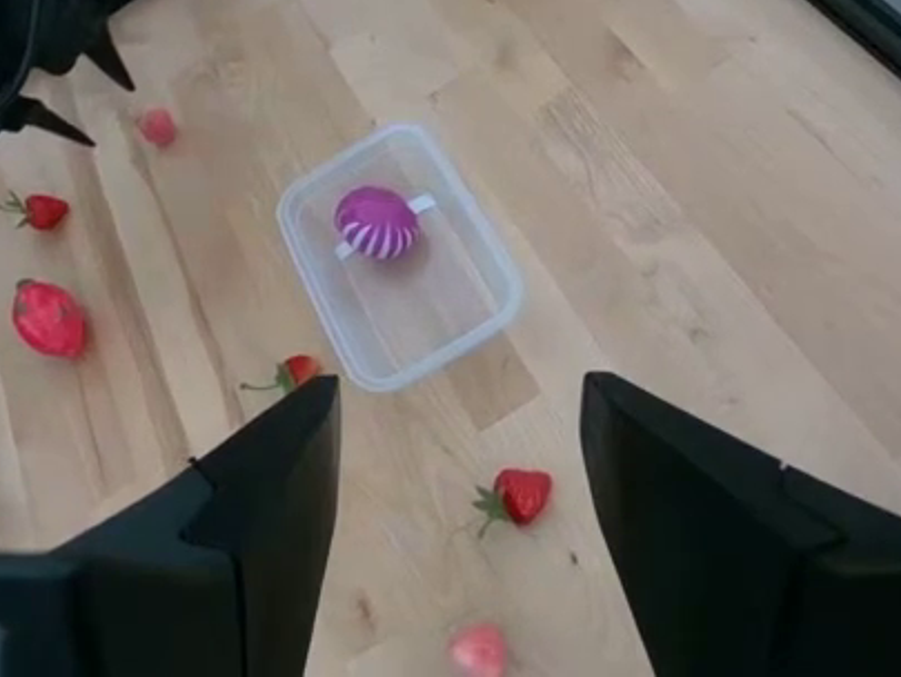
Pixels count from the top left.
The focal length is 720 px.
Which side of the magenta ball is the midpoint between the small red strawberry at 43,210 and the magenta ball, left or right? left
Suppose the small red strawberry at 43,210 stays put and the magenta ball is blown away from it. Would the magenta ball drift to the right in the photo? yes
